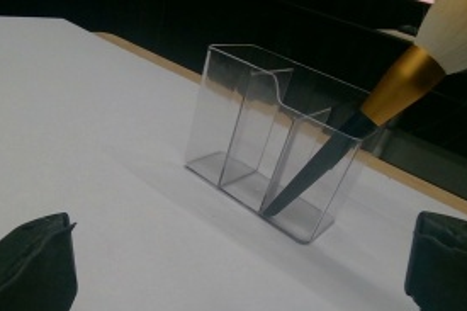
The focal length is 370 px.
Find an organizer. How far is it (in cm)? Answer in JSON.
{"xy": [275, 106], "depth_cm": 24.3}
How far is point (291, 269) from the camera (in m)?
0.245
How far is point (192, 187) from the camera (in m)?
0.300
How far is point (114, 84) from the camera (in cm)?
44.7
